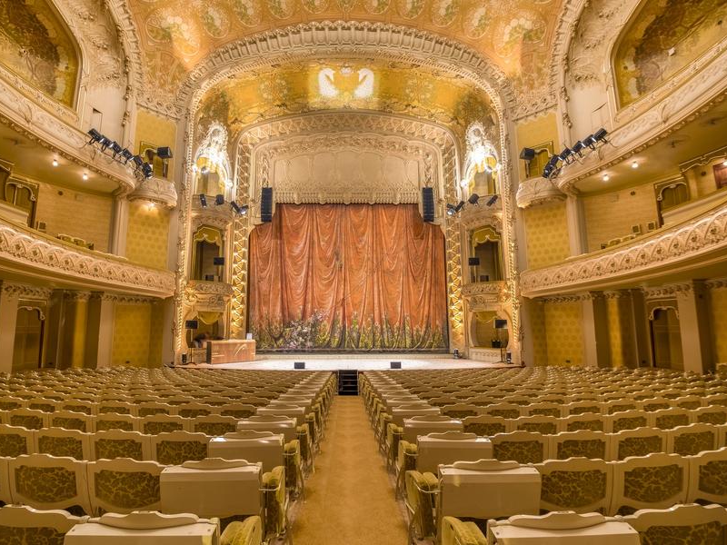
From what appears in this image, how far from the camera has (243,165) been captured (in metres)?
20.4

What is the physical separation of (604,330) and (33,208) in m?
18.4

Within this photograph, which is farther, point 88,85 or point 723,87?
point 88,85

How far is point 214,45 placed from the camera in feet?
50.4

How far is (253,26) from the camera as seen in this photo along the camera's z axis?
15.0 m

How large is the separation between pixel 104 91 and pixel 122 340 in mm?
8267

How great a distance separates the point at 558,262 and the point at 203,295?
12.7m

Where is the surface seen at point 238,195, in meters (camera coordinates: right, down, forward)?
(-5.98, -3.67, 19.71)

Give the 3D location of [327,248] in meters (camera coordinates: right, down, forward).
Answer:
(-1.87, -1.26, 21.52)

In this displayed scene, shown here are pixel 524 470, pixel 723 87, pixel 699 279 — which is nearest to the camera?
pixel 524 470

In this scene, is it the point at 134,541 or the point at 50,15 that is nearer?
the point at 134,541

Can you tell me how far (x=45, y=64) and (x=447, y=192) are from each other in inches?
634

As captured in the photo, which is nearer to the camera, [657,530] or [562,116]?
[657,530]

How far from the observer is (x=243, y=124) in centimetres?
1990

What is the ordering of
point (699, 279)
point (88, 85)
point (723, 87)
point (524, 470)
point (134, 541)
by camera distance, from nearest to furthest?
point (134, 541), point (524, 470), point (723, 87), point (699, 279), point (88, 85)

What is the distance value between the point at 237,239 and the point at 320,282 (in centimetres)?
468

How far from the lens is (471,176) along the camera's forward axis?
18.6m

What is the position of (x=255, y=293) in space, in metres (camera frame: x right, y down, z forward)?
(-5.37, 1.06, 20.54)

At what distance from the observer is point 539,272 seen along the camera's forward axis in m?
13.7

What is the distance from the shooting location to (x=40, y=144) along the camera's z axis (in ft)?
36.1

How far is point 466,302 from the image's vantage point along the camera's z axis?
59.4 feet

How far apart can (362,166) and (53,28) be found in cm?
1308

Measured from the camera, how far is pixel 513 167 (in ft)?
51.1
